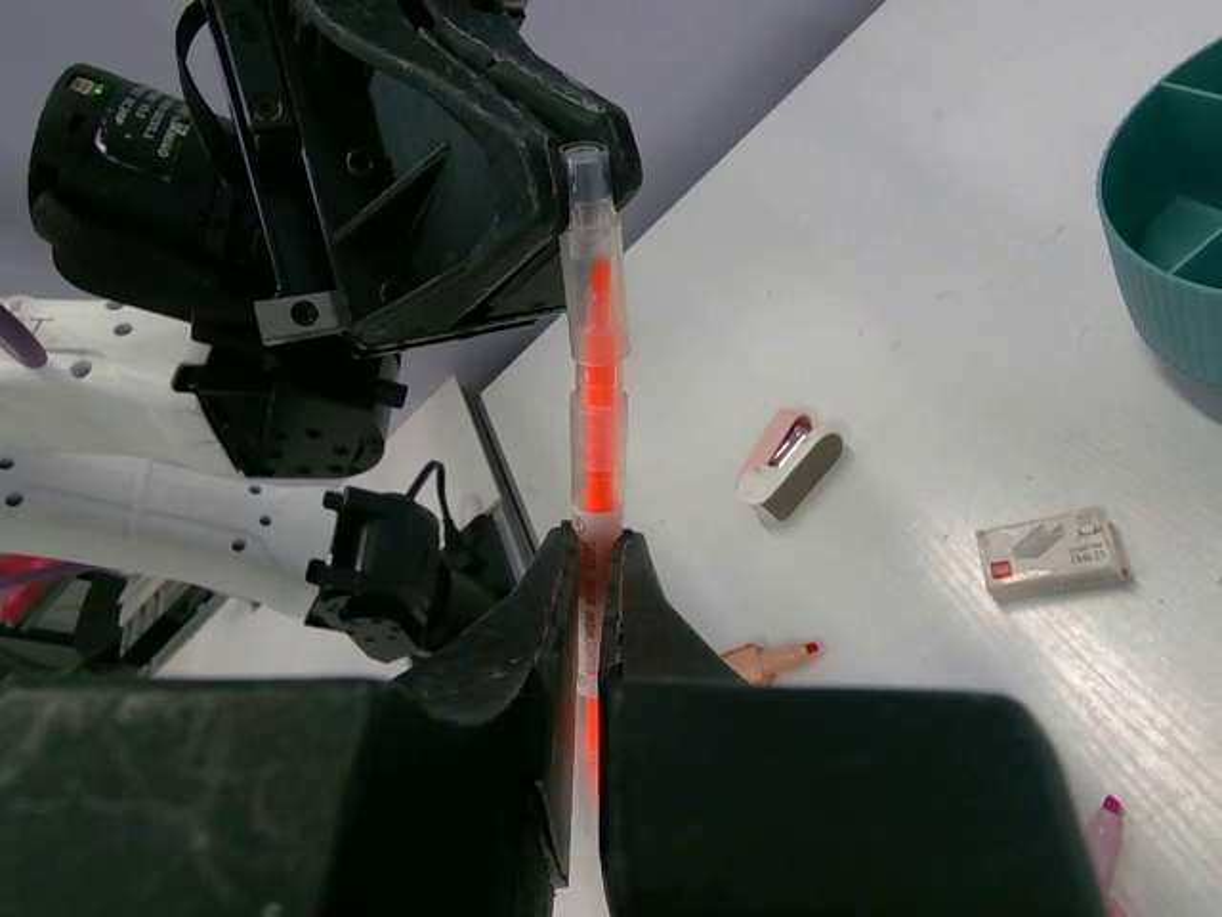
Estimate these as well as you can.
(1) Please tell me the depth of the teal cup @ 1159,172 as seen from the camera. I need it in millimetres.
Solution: Estimated at 331 millimetres.
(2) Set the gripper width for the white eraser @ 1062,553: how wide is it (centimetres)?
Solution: I'd estimate 3.2 centimetres.
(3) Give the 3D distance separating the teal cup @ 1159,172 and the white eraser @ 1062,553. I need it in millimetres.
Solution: Best guess: 176 millimetres.
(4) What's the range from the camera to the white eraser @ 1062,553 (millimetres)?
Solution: The depth is 325 millimetres.
